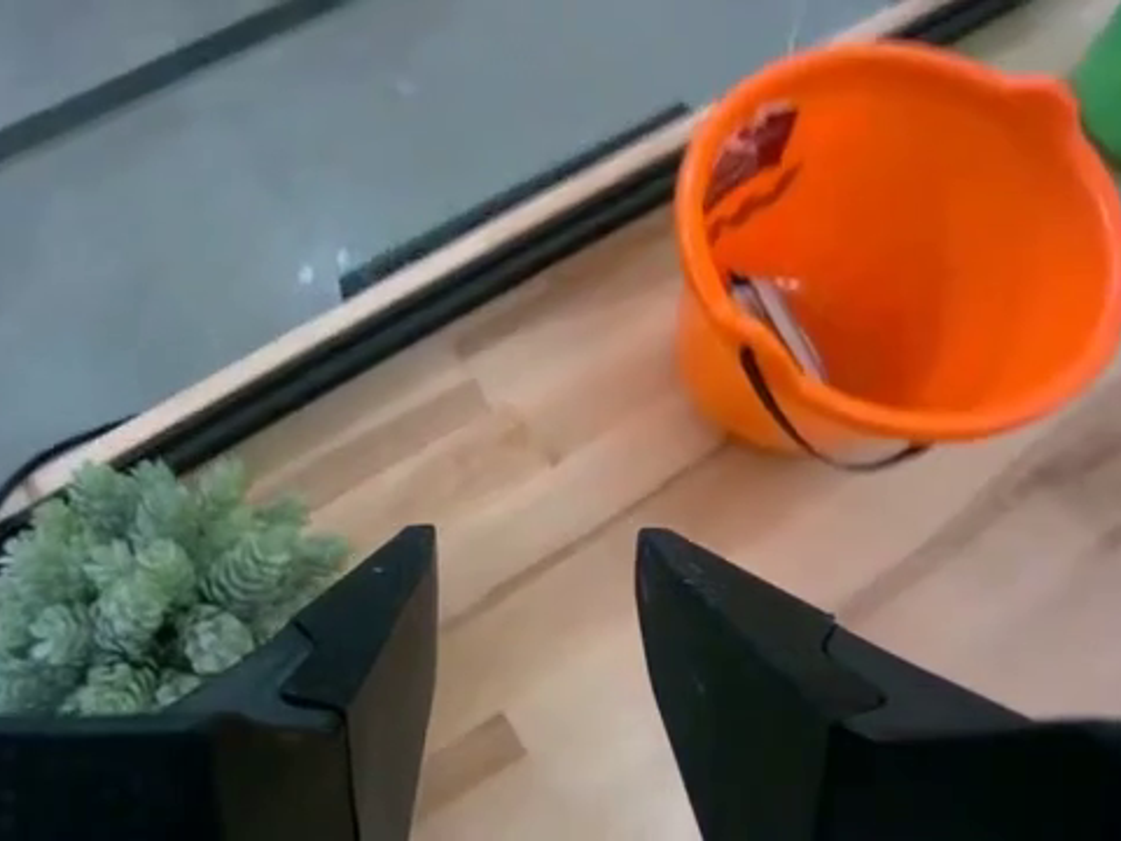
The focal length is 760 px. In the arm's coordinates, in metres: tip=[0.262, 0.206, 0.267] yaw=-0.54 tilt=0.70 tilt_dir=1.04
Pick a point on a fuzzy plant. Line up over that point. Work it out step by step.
Fuzzy plant: pixel (141, 585)
Where the gripper would land: (500, 659)
Error right in the picture ≈ -0.121 m
Error up in the picture ≈ 0.016 m
Picture right, in the arm's axes = (cos(yaw), sin(yaw)) = (cos(-0.54), sin(-0.54)) = (0.858, -0.514)
Picture up, in the arm's axes = (-sin(yaw), cos(yaw)) = (0.514, 0.858)
Move = error right · picture right + error up · picture up = -0.121 · (0.858, -0.514) + 0.016 · (0.514, 0.858) = (-0.096, 0.076) m
Goal = tip + move = (0.262, 0.206) + (-0.096, 0.076) = (0.166, 0.282) m
Length of the move = √((-0.096)² + 0.076²) = 0.122 m
Lined up to begin with (within 0.02 m)? 0.122 ≥ 0.02, so no
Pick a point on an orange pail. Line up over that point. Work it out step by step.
Orange pail: pixel (909, 234)
Where the gripper would land: (500, 659)
Error right in the picture ≈ 0.197 m
Error up in the picture ≈ 0.191 m
Picture right, in the arm's axes = (cos(yaw), sin(yaw)) = (cos(-0.54), sin(-0.54)) = (0.858, -0.514)
Picture up, in the arm's axes = (-sin(yaw), cos(yaw)) = (0.514, 0.858)
Move = error right · picture right + error up · picture up = 0.197 · (0.858, -0.514) + 0.191 · (0.514, 0.858) = (0.267, 0.063) m
Goal = tip + move = (0.262, 0.206) + (0.267, 0.063) = (0.529, 0.269) m
Length of the move = √(0.267² + 0.063²) = 0.274 m
Lined up to begin with (within 0.02 m)? 0.274 ≥ 0.02, so no
